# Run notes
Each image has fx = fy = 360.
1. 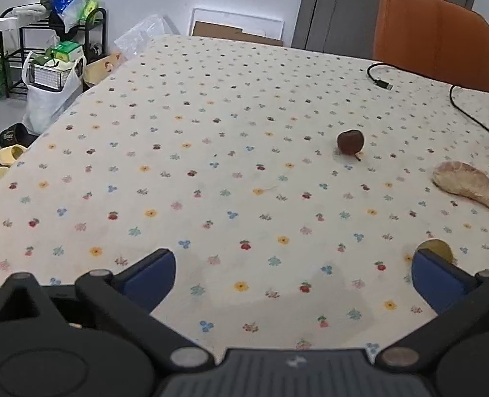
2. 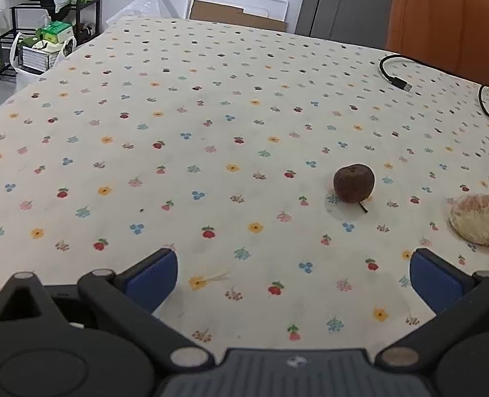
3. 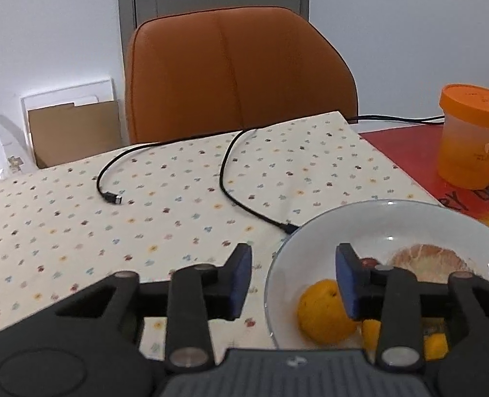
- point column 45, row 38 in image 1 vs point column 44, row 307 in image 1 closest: Point column 44, row 307 in image 1
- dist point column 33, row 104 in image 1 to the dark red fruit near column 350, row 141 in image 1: 162.0 cm
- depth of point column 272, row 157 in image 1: 30.2 cm
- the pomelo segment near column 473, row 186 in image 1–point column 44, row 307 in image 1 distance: 33.7 cm
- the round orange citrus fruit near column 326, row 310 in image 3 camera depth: 20.7 cm
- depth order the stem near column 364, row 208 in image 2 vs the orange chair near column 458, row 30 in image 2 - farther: The orange chair
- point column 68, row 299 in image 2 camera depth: 8.9 cm
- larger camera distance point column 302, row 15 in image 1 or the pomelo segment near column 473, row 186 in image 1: Point column 302, row 15 in image 1
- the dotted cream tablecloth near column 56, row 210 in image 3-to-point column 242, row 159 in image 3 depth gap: 7.2 cm
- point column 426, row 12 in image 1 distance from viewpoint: 64.5 cm
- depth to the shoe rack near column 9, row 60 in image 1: 164.7 cm
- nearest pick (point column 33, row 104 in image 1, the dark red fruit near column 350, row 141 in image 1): The dark red fruit near column 350, row 141 in image 1
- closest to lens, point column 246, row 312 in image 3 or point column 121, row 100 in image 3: Point column 246, row 312 in image 3
